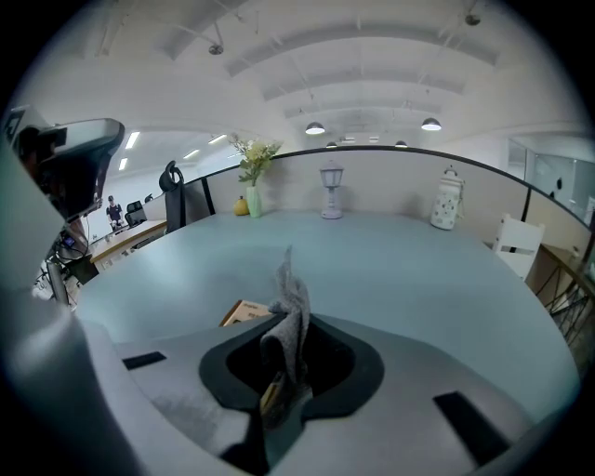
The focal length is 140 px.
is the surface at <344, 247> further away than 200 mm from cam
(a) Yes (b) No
a
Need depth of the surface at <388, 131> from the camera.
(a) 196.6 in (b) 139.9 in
b
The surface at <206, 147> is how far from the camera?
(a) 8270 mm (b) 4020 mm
b
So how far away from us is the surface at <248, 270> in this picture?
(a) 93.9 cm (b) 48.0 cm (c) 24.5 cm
c
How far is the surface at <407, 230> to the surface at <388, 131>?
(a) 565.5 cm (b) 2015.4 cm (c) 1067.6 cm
a
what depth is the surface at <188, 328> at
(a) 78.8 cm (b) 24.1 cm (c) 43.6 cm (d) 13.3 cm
d
